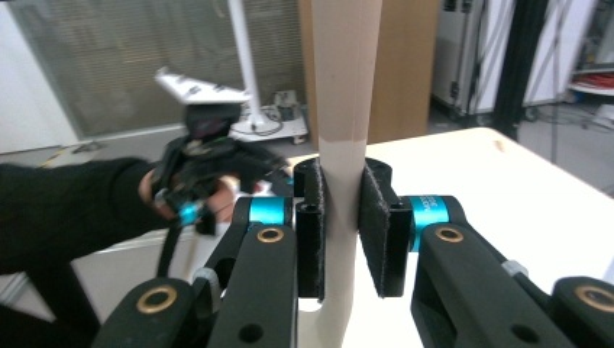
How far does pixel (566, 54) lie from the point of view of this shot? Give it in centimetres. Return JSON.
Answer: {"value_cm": 207.7}
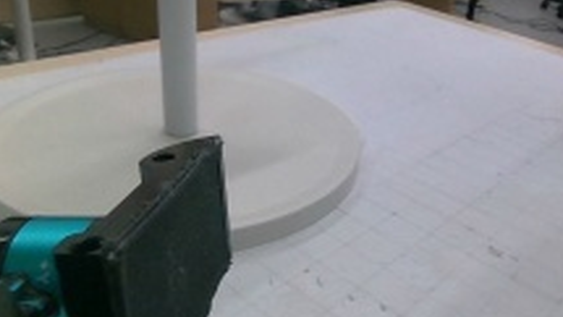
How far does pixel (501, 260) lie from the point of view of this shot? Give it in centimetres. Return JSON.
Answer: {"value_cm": 26.6}
